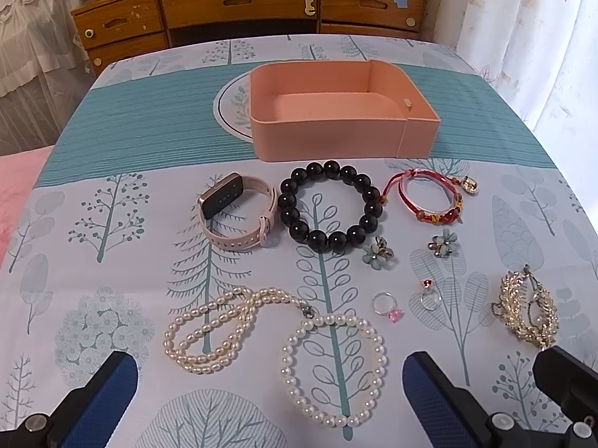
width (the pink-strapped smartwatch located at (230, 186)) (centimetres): 6.2
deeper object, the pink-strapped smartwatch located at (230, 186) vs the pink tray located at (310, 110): pink tray
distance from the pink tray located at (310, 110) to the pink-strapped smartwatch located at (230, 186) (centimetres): 15.7
